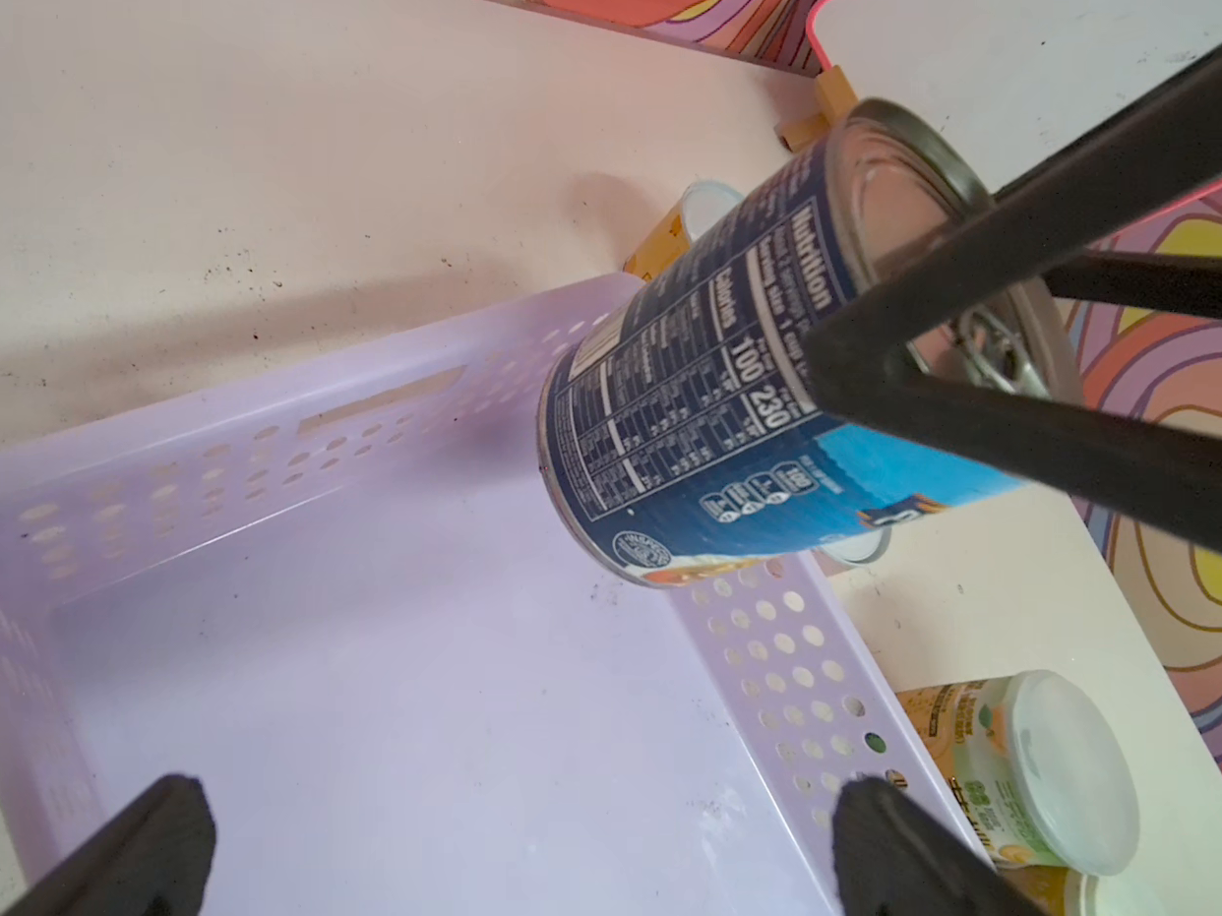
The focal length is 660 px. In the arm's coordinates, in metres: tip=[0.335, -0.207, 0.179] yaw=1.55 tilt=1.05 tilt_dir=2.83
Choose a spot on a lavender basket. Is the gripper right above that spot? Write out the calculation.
Lavender basket: pixel (519, 761)
Spot straight below the gripper: (308, 826)
Gap right in the image ≈ 0.079 m
Gap up in the image ≈ 0.022 m
Image right, in the arm's axes = (cos(yaw), sin(yaw)) = (cos(1.55), sin(1.55)) = (0.021, 1.000)
Image up, in the arm's axes = (-sin(yaw), cos(yaw)) = (-1.000, 0.021)
Move = gap right * image right + gap up * image up = 0.079 * (0.021, 1.000) + 0.022 * (-1.000, 0.021) = (-0.020, 0.079) m
New position = tip + move = (0.335, -0.207) + (-0.020, 0.079) = (0.315, -0.128) m
Distance to move = sqrt((-0.020)^2 + 0.079^2) = 0.081 m
Lined up (within 0.02 m)? 0.081 >= 0.02, so no
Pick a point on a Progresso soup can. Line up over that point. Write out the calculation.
Progresso soup can: pixel (703, 473)
Spot straight below the gripper: (308, 826)
Gap right in the image ≈ 0.057 m
Gap up in the image ≈ 0.069 m
Image right, in the arm's axes = (cos(yaw), sin(yaw)) = (cos(1.55), sin(1.55)) = (0.021, 1.000)
Image up, in the arm's axes = (-sin(yaw), cos(yaw)) = (-1.000, 0.021)
Move = gap right * image right + gap up * image up = 0.057 * (0.021, 1.000) + 0.069 * (-1.000, 0.021) = (-0.068, 0.058) m
New position = tip + move = (0.335, -0.207) + (-0.068, 0.058) = (0.267, -0.149) m
Distance to move = sqrt((-0.068)^2 + 0.058^2) = 0.089 m
Lined up already (within 0.02 m)? 0.089 >= 0.02, so no
